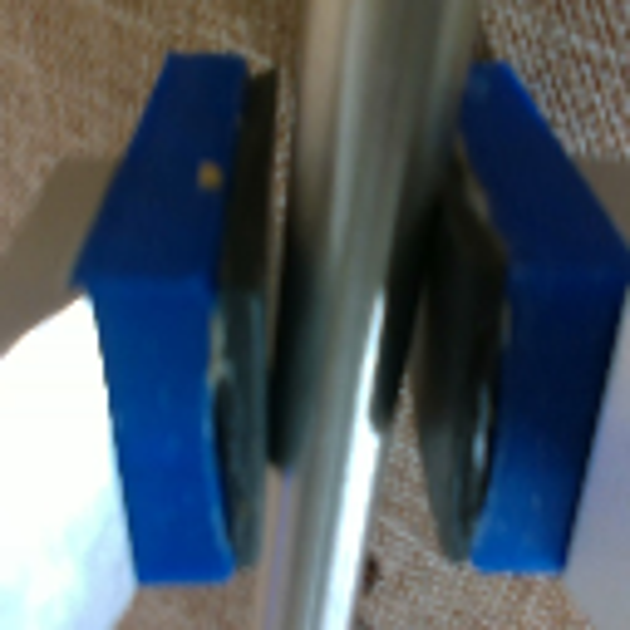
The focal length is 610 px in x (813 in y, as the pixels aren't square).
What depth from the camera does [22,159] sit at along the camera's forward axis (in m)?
0.264

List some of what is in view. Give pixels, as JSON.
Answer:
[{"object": "silver bar handle", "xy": [361, 150]}]

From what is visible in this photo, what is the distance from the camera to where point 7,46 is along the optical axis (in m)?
0.248

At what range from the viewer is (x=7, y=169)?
0.878 feet

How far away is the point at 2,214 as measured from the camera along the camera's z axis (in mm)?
276
